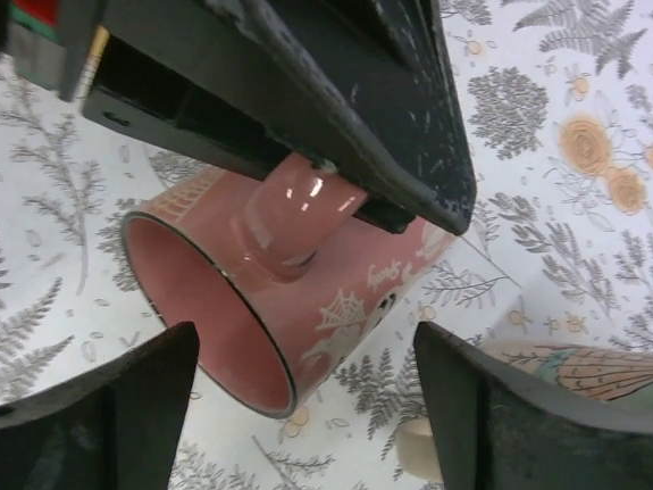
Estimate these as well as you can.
the pink mug L-R distance from jaws	left 0.5 cm
lens-to-pink mug distance	12.2 cm
